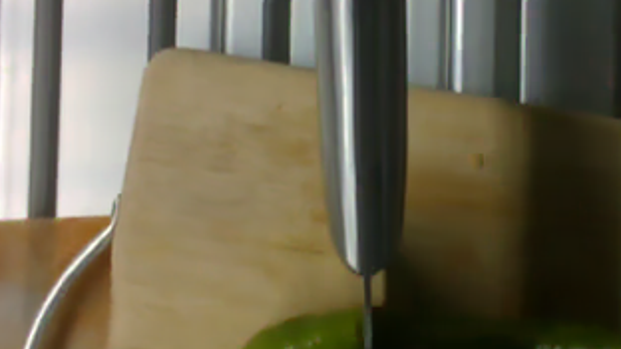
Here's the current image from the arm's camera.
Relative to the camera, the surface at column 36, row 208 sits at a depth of thirteen inches.
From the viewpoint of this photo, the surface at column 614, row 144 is eleven inches away.
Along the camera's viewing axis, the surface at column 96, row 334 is twelve inches out.
